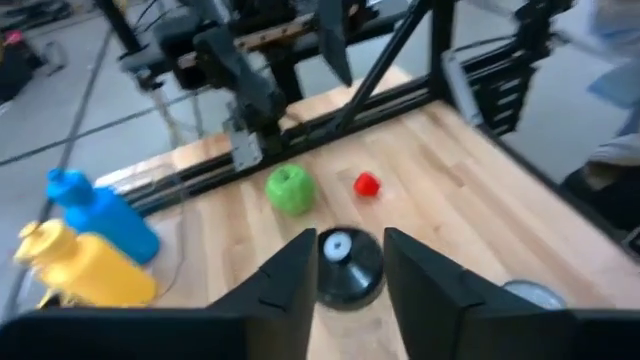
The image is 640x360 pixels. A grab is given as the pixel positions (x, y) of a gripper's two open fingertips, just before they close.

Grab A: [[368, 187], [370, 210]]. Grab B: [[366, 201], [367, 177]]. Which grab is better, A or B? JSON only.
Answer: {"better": "B", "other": "finger_hits_object"}

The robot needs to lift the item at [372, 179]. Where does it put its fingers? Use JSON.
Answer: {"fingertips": [[347, 187], [387, 185]]}

